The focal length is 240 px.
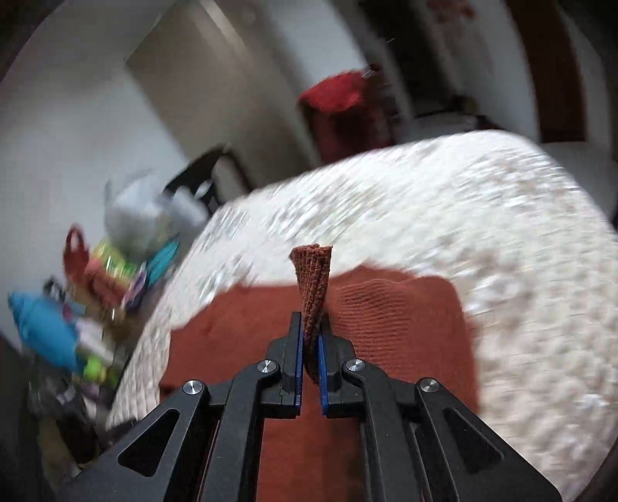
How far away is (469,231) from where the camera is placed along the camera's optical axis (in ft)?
0.744

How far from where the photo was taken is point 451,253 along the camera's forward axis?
222mm

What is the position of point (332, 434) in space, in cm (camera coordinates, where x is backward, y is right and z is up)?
(-15.0, 2.0, -13.8)

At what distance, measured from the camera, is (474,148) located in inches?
12.81

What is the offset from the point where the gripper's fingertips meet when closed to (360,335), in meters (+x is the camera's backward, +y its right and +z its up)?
(-0.001, 0.030, -0.008)

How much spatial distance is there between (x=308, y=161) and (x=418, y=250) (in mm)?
933

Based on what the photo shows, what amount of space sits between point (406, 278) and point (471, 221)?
11.8 centimetres

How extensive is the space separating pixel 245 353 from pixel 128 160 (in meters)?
1.118

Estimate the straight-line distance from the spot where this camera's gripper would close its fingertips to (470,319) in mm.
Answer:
147

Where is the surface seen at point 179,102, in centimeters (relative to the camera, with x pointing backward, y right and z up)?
(-88.3, -65.3, 80.3)

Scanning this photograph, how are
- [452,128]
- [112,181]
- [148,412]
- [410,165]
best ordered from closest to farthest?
[148,412] < [410,165] < [112,181] < [452,128]

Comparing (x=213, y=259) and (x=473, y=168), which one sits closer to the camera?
(x=473, y=168)

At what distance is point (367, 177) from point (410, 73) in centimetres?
322.9

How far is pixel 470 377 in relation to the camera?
12.8cm

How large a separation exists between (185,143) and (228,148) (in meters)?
0.578

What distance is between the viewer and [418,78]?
7.382 feet

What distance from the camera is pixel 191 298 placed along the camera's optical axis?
1.355ft

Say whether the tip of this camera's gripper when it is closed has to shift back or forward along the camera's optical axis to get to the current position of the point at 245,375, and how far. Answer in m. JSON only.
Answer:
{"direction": "back", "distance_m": 0.056}

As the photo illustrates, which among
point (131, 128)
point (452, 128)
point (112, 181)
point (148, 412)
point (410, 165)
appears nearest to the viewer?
point (148, 412)

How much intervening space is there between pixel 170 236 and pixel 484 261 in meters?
0.909

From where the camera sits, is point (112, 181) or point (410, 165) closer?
point (410, 165)

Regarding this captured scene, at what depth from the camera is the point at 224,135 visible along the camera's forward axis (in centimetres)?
100.9

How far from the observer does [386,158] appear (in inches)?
17.10

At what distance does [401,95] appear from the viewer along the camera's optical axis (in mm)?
2352

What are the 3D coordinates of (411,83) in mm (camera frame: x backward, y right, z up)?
(-2325, 1403, 2377)

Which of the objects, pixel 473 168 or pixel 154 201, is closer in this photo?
pixel 473 168

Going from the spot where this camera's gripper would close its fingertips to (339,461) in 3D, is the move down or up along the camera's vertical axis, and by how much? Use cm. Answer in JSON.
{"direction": "down", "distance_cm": 11.7}
